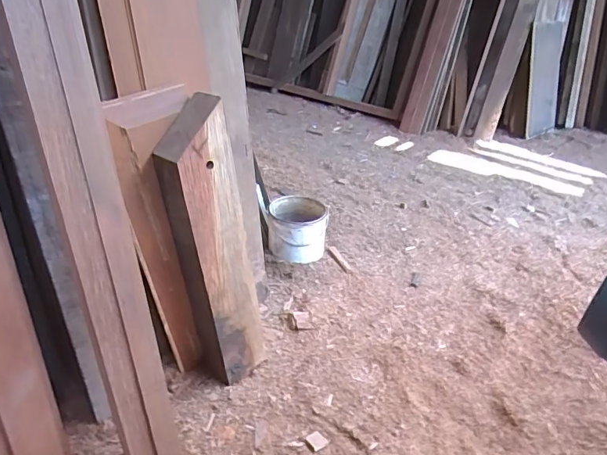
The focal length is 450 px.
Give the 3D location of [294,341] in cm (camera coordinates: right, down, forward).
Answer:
(-2.2, 28.3, 111.2)

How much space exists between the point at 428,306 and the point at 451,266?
10.15 inches

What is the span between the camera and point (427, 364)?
1.081 metres

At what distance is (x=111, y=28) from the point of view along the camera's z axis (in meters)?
0.669

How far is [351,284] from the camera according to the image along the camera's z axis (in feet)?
4.387

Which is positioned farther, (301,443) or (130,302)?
(301,443)

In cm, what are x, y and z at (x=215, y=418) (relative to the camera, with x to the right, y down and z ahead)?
(-17.6, 38.2, 89.2)

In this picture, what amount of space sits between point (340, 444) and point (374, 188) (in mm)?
1340

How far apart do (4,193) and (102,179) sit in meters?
0.245

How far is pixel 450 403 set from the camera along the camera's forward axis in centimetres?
98.8

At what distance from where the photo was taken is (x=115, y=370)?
0.631 meters

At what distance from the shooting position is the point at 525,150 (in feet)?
8.282

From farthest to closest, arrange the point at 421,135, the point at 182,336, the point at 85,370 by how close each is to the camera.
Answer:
the point at 421,135, the point at 182,336, the point at 85,370

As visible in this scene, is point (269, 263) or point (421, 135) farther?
point (421, 135)

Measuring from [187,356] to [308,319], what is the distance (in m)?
0.340

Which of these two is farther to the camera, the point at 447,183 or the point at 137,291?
the point at 447,183

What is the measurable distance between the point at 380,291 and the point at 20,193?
96.2cm

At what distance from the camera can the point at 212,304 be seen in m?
0.883

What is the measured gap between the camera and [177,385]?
972 millimetres

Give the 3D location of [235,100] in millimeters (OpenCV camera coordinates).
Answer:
(-155, -291, 1026)

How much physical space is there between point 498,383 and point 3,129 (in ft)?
3.506

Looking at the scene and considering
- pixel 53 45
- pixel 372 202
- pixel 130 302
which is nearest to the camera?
pixel 53 45

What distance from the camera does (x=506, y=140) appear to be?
2.649 m
